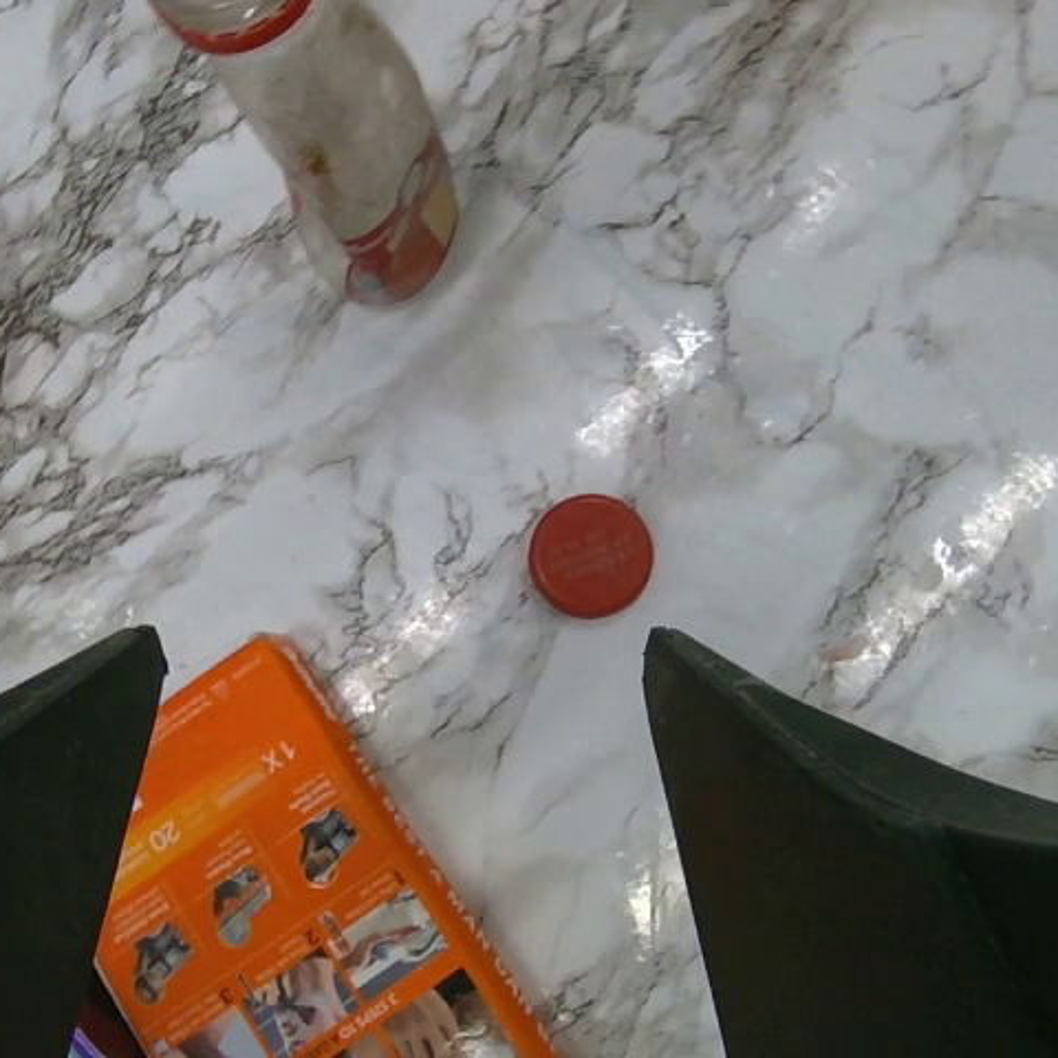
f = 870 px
Operator: Dragging the orange box near (285, 924) to the right in the image: away from the centre or toward the centre?
Robot: Toward the centre.
Operator: Of left or right, which half of the picture contains the part of the orange box near (285, 924)?
Robot: Left.
